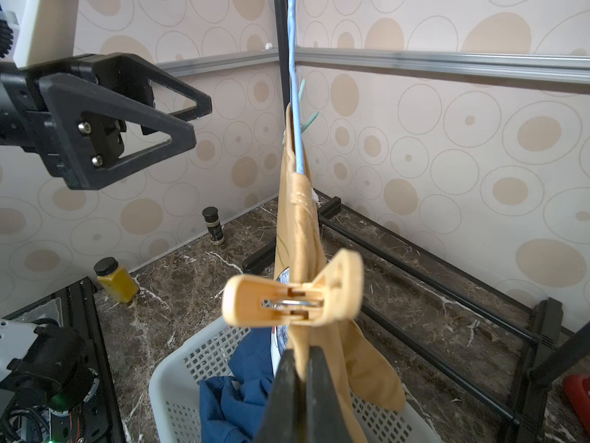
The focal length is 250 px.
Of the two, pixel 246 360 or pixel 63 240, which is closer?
pixel 246 360

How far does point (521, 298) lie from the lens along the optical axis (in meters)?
0.551

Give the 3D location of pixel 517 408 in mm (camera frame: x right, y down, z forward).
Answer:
(344, 270, 372)

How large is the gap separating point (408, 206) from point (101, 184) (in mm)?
688

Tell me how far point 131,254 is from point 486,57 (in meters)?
0.936

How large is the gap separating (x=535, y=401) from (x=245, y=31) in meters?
0.958

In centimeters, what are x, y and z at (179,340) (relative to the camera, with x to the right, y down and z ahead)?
(-24.2, 23.3, 53.1)

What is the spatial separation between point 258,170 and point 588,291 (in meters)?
0.881

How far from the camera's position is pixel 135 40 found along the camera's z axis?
21.65 inches

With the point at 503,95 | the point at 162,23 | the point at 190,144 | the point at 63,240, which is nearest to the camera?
the point at 190,144

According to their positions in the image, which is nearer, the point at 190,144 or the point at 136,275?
the point at 190,144

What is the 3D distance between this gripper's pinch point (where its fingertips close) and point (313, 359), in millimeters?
14

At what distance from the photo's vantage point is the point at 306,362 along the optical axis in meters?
0.083

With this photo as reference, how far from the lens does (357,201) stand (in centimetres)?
83.7

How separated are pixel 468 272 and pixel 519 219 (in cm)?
18.1

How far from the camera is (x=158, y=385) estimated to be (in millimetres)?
368

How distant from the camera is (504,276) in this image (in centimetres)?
56.4

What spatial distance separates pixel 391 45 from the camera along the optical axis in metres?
0.548

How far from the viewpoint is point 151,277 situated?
668mm

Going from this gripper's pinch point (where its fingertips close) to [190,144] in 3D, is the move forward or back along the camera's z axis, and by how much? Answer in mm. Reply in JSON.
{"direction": "forward", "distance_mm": 93}

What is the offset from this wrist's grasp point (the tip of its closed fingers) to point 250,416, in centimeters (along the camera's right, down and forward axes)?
(-5.4, 15.6, 18.8)

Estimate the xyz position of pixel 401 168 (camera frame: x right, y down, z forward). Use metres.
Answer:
(0.290, -0.135, 0.662)

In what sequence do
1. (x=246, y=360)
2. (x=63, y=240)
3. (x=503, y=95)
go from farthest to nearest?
(x=63, y=240), (x=503, y=95), (x=246, y=360)

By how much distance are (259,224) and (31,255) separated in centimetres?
54.2

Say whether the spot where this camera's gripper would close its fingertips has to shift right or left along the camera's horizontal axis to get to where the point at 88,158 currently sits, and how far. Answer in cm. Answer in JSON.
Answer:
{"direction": "left", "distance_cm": 14.1}

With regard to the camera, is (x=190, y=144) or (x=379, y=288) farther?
(x=379, y=288)

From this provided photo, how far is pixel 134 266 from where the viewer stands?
75.6 cm
